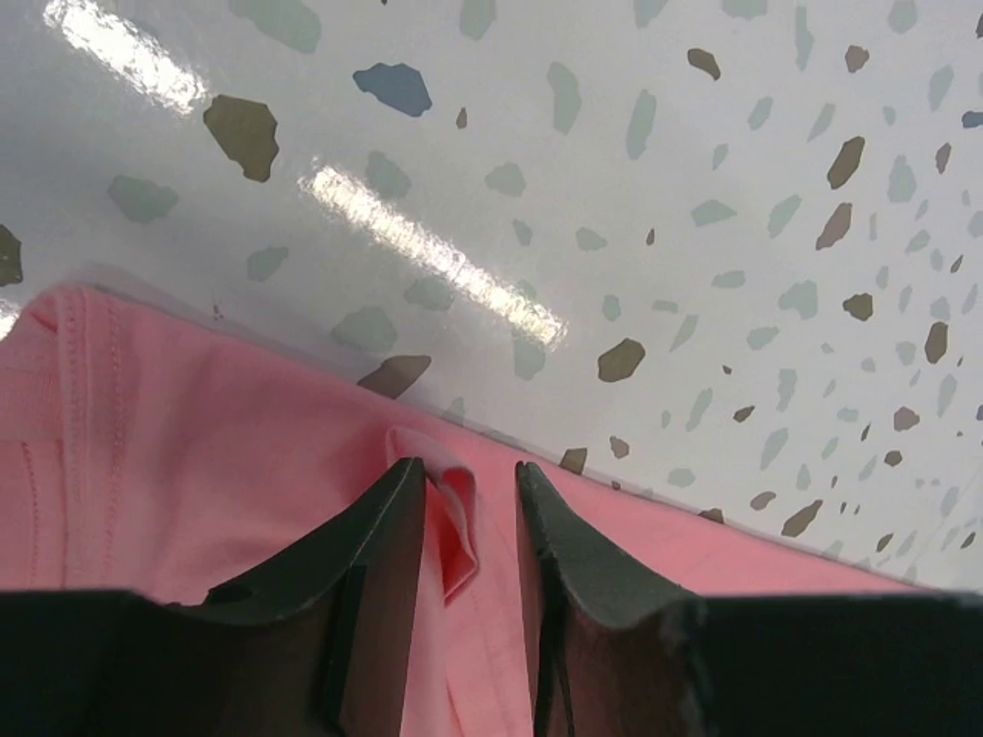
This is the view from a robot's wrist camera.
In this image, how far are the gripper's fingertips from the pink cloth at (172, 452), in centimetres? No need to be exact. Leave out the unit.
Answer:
7
